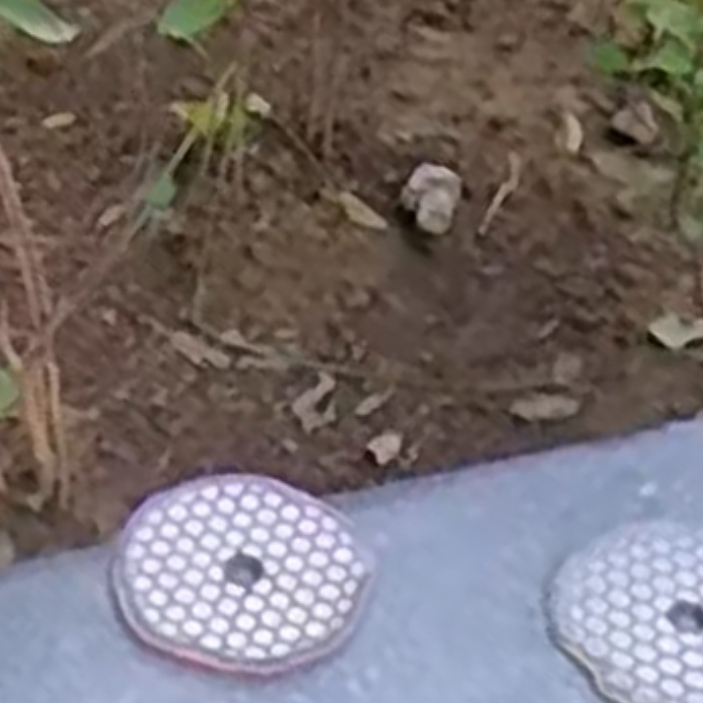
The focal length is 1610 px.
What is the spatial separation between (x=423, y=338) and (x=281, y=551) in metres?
0.273

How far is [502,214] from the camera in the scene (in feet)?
2.855

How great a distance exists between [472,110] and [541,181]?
78 mm

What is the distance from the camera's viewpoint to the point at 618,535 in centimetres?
56.9

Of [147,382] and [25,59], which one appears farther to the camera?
[25,59]

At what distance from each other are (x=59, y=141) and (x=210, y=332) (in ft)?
0.631

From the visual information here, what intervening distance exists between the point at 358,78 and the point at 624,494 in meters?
0.430

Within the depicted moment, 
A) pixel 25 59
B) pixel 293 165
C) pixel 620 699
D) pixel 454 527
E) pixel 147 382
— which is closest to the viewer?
pixel 620 699

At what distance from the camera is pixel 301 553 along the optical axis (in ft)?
1.806

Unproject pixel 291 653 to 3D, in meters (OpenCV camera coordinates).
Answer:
(-0.019, 0.095, 0.520)

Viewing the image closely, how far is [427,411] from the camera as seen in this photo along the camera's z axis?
2.516 ft

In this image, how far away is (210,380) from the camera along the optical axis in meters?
0.772

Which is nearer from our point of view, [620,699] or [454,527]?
[620,699]

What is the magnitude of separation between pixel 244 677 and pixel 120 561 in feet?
0.197

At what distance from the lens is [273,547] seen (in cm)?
55.3

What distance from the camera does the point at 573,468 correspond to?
0.599 metres

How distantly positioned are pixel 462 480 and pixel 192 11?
1.761 ft

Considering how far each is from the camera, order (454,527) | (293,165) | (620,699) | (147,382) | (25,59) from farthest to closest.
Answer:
1. (25,59)
2. (293,165)
3. (147,382)
4. (454,527)
5. (620,699)

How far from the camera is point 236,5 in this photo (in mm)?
1046

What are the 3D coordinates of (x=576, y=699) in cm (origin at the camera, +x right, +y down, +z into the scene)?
(6.9, 10.7, 51.2)

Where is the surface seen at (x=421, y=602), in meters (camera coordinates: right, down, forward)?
(0.023, 0.082, 0.538)

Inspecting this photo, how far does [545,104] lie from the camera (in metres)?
0.964

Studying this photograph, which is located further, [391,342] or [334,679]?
[391,342]
